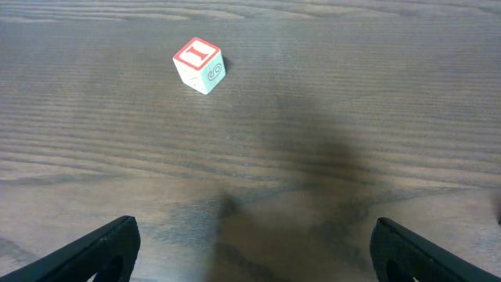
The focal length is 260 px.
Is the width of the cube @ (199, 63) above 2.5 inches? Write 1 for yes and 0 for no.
0
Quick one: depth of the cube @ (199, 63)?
8.1 inches
